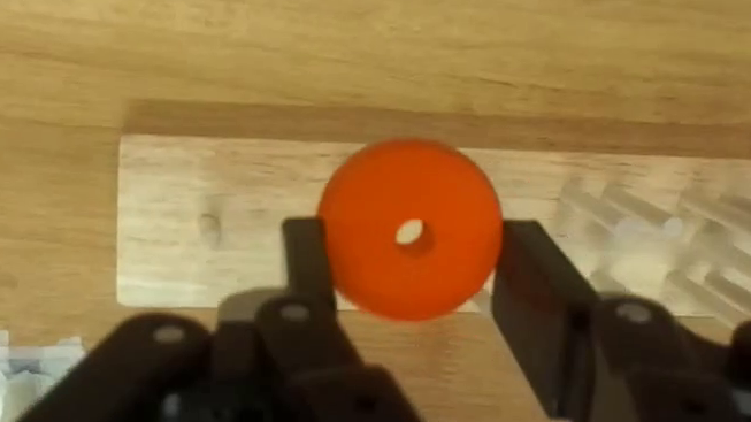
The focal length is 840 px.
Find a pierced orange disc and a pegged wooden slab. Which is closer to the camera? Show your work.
Pierced orange disc: at (410, 204), depth ≈ 16.4 cm
Pegged wooden slab: at (211, 192), depth ≈ 25.1 cm
Compare the depths: 16.4 < 25.1
Closer to the camera: pierced orange disc
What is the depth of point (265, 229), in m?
0.255
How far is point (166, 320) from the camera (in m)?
0.120
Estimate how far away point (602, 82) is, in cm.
27.0
